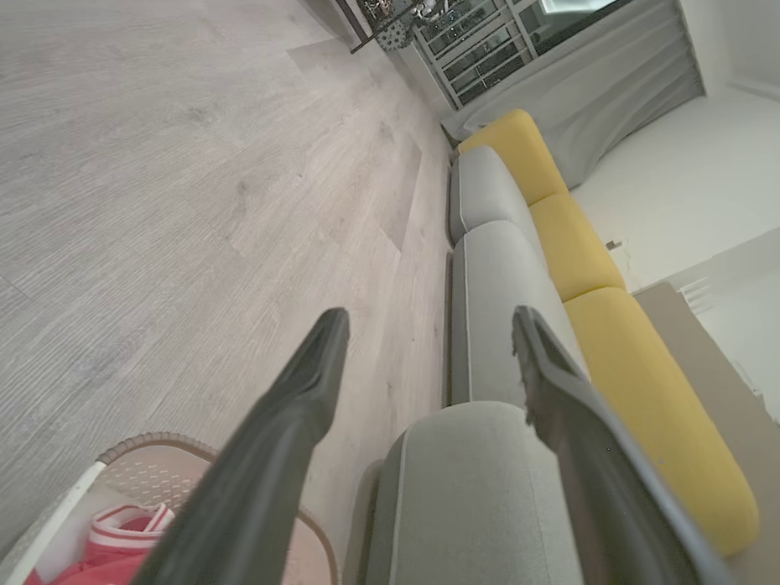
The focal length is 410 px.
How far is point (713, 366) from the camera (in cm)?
173.4
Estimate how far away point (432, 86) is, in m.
3.461
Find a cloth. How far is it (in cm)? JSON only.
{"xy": [128, 527], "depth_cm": 36.8}
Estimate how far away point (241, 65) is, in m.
1.084
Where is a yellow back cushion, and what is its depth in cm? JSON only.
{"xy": [639, 380], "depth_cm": 153.7}
